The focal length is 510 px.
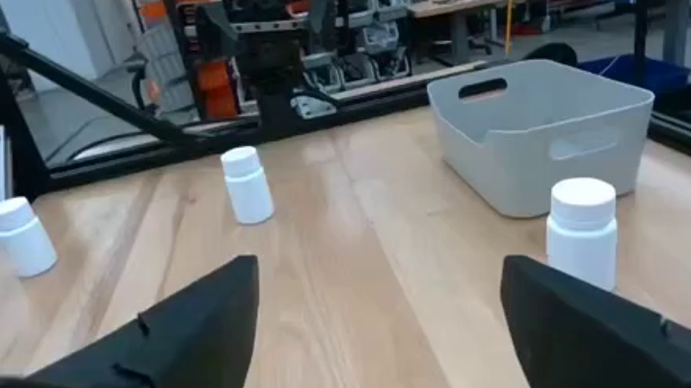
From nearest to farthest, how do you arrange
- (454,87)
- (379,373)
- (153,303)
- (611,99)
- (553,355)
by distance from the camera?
(553,355) → (379,373) → (153,303) → (611,99) → (454,87)

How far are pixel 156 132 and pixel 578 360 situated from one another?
65.8cm

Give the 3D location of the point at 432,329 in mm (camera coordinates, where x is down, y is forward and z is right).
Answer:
(83, 311, 53)

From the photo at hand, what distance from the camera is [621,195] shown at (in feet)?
1.318

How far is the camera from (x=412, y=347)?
300 millimetres

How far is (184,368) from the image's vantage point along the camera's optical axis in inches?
2.58

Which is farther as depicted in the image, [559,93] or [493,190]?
[559,93]

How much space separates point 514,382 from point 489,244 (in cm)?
12.4

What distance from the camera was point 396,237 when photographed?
0.398 meters

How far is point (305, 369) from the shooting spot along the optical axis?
0.297 m

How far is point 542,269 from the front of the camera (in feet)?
0.309

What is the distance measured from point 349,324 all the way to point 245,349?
23.9 centimetres

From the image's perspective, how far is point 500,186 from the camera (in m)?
0.409

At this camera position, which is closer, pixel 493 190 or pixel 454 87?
pixel 493 190

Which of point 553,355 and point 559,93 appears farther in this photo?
point 559,93

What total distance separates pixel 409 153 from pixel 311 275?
0.209m

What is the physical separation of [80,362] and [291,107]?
0.602 metres

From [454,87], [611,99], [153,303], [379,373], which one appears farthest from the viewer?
[454,87]

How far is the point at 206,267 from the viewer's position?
0.402 metres

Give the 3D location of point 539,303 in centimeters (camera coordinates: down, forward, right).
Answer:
(1.9, 9.0, 3.4)

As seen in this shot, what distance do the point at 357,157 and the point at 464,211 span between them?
158 millimetres

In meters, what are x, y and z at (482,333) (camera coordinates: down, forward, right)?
(0.083, 0.302, 0.082)

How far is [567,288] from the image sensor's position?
0.086 metres
